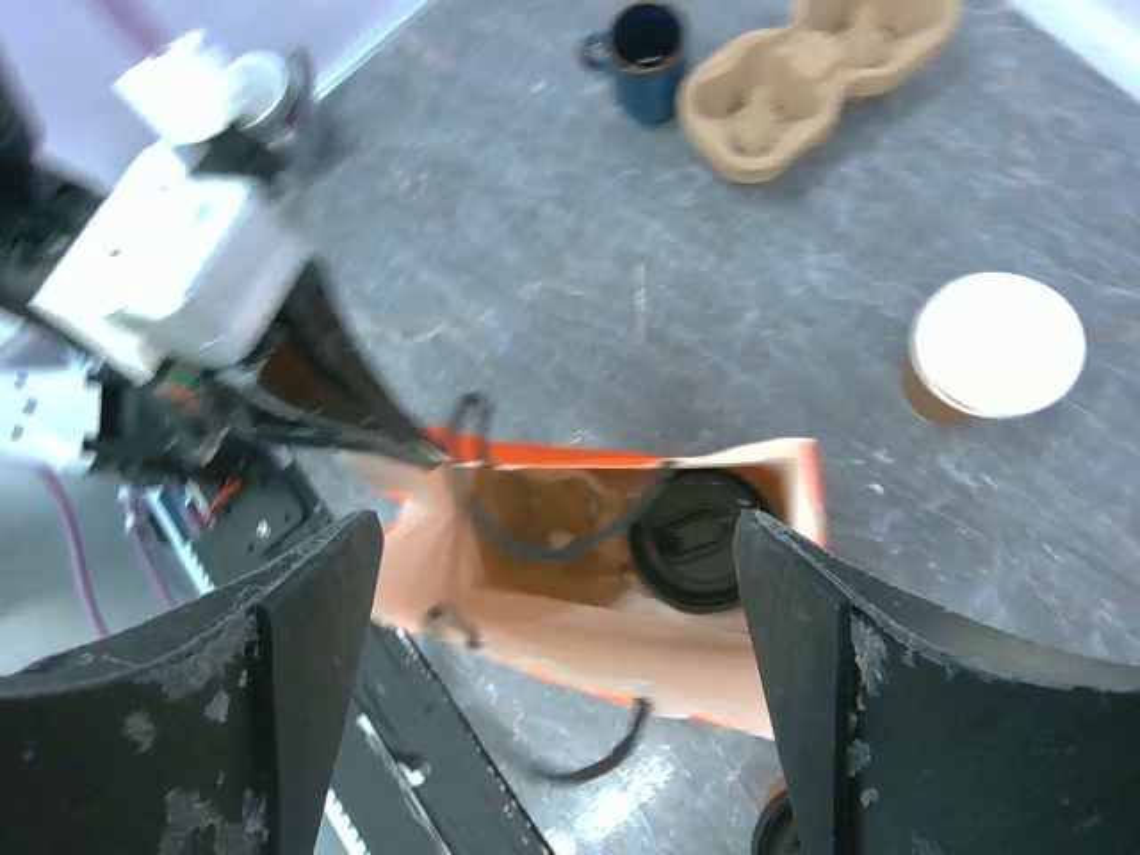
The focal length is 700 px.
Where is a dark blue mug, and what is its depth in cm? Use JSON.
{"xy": [638, 48], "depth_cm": 55.9}
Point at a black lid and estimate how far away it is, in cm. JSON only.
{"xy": [683, 538], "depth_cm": 40.6}
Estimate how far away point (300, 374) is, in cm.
24.4
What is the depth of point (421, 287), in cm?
61.3
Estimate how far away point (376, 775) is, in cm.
53.2
